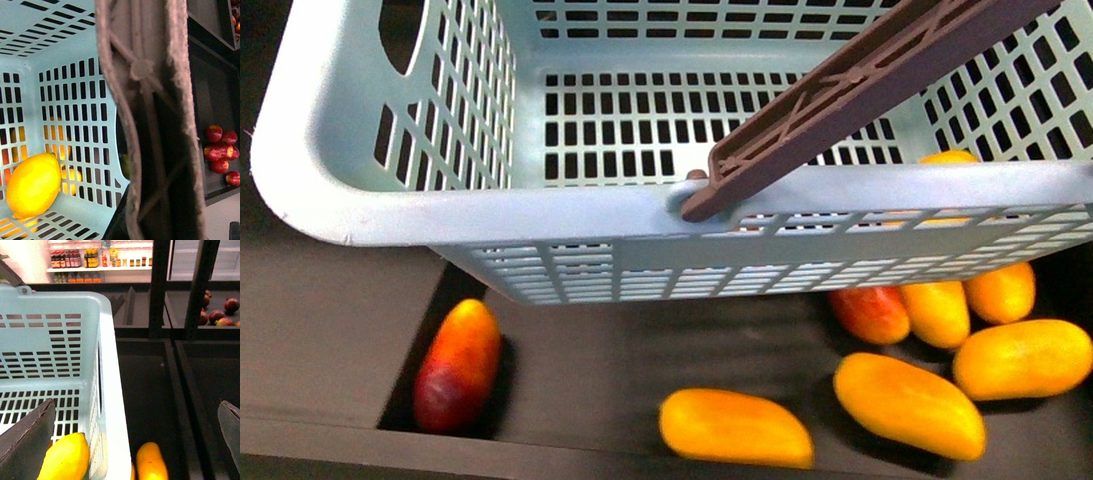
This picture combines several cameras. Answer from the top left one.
- How wide do my fingers need to spread to hold the yellow lemon at column 34, row 185? Give it in inches. A rough figure will do. Just the number.
= 3
- What depth would a depth sensor at the camera report for the yellow lemon at column 34, row 185? Give it in inches. A rough figure will do. Just the number.
= 12
